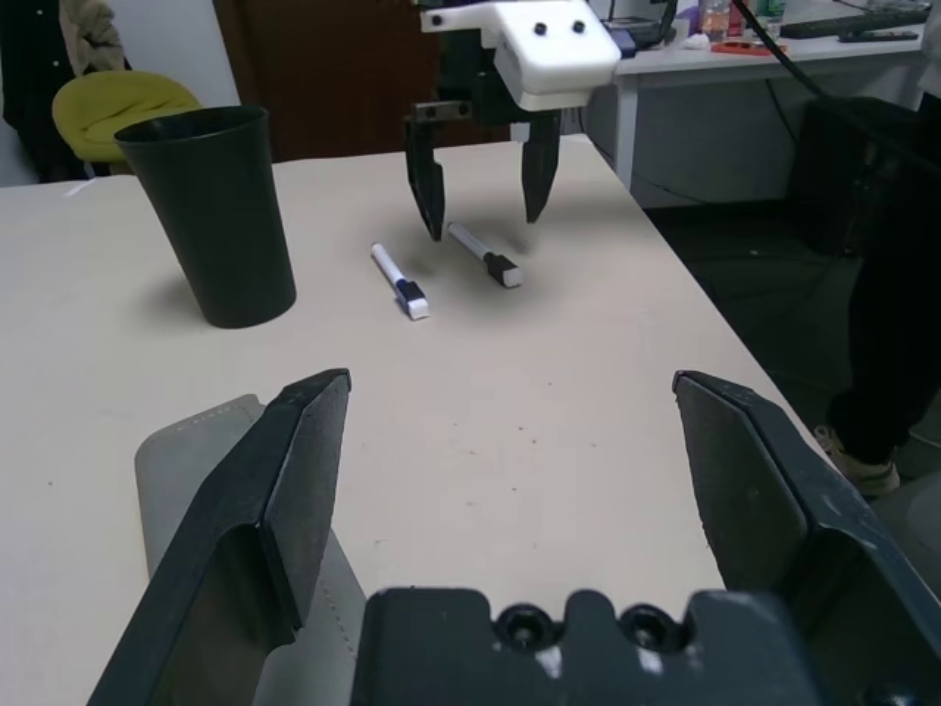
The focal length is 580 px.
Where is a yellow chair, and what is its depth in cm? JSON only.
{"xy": [106, 109], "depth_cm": 145.4}
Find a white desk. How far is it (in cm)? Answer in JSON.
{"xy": [688, 61], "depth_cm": 130.9}
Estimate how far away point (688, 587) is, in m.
0.191
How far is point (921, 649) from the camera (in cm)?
5.9
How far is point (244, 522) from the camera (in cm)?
8.0
